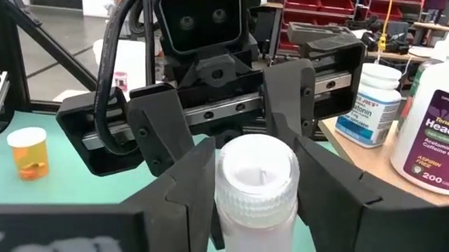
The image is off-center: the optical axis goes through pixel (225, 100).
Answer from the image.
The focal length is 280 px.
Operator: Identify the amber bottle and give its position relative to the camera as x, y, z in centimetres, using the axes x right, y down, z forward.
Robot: -28.4, 7.7, 38.5
